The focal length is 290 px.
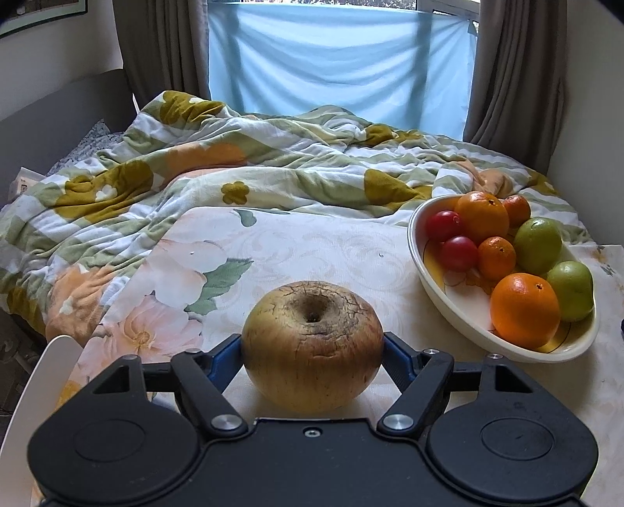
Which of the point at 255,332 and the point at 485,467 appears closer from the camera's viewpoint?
the point at 485,467

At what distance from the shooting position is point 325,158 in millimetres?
748

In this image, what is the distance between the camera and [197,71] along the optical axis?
3.438 feet

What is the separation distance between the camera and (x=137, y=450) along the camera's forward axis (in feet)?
0.147

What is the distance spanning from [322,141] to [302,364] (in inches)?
31.99

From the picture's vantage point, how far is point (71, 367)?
15.1cm

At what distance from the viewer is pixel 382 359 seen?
13.0 centimetres

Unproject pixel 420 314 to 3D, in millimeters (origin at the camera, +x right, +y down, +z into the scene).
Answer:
(80, 31, 204)

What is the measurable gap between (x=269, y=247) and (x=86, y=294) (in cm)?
47.1

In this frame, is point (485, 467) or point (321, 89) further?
point (321, 89)

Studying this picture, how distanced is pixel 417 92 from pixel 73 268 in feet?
4.964

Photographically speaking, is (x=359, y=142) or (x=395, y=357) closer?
(x=395, y=357)

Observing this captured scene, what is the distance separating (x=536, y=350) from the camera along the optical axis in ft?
0.504

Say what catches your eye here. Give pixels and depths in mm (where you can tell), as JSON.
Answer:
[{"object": "rumpled flowered quilt", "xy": [234, 164]}, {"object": "white oval bowl", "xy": [441, 296], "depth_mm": 172}, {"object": "wrinkled yellow-brown apple", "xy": [312, 343], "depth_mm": 114}, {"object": "window", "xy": [339, 70]}, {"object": "floral tablecloth", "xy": [320, 250], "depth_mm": 256}]

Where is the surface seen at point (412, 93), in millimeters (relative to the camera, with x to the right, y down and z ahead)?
(487, -864, 1159)

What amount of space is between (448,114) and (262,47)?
3.218 feet

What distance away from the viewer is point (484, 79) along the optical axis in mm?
906

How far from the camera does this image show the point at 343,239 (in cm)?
26.7
